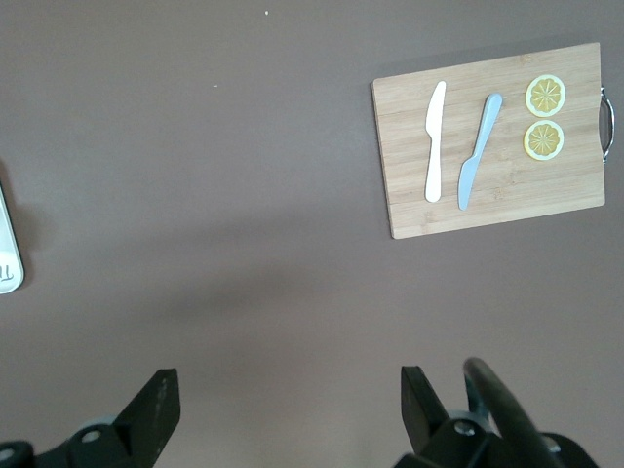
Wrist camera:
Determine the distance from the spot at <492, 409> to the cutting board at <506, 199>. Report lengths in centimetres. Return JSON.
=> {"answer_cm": 52.9}
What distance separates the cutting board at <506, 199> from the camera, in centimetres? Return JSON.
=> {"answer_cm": 57.0}
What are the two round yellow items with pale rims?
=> They are lemon slices, or imitations of them.
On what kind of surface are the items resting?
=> The items are resting on a plain, smooth, grey-brown surface.
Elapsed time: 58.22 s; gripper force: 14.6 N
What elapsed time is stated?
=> The stated elapsed time is 58.22 s.
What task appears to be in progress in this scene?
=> A gripper appears to be positioned to handle kitchen items, although it is not holding anything in view.
